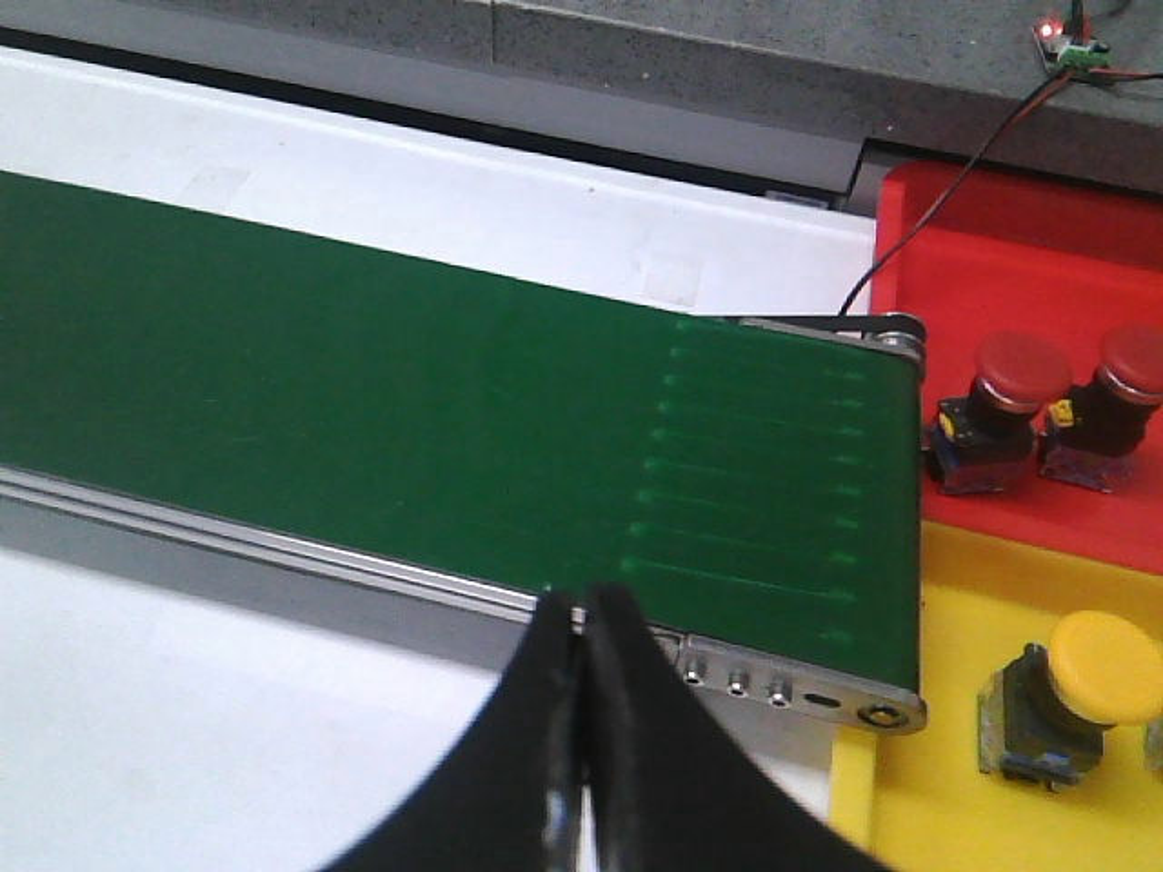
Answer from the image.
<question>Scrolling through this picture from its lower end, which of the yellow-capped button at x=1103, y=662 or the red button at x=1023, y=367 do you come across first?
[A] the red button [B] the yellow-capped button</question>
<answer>B</answer>
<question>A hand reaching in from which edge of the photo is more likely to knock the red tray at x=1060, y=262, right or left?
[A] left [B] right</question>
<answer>B</answer>
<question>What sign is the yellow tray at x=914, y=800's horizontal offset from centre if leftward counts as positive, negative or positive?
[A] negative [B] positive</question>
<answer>A</answer>
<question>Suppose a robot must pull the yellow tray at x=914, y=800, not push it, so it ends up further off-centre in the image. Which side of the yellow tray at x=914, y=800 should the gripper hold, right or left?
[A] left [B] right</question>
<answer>B</answer>
